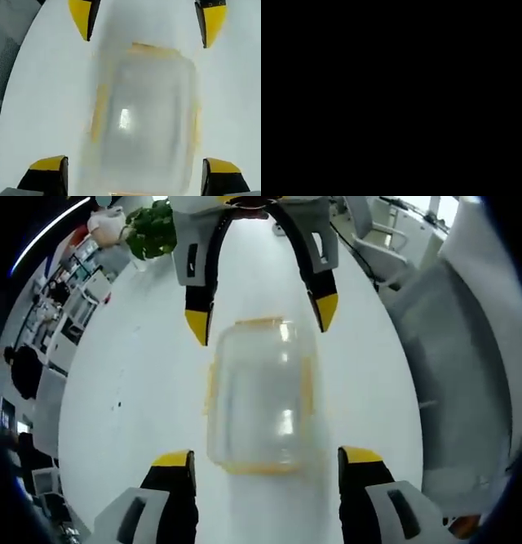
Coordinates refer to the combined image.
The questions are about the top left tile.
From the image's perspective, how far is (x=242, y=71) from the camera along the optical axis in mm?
265

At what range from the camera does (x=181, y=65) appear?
25.8cm

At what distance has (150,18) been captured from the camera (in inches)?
11.10

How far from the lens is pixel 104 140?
0.726ft

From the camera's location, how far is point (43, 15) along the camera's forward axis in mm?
274

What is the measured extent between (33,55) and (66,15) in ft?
0.36

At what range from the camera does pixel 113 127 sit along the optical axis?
227 millimetres

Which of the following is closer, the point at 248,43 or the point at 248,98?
the point at 248,98

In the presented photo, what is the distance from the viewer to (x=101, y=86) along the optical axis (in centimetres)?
24.1

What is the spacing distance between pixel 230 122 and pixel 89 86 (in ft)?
0.83

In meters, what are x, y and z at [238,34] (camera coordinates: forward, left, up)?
(0.292, -0.267, 0.150)

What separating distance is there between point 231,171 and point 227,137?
0.19 m

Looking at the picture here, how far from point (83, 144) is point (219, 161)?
18.5 centimetres

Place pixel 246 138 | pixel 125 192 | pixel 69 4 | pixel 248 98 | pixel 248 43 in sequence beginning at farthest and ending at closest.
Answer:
pixel 248 43 > pixel 248 98 > pixel 246 138 > pixel 125 192 > pixel 69 4

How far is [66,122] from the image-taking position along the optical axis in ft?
0.73

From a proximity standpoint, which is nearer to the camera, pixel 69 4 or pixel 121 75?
pixel 69 4

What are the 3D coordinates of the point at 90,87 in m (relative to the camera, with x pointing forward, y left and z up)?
(0.240, 0.062, 0.016)
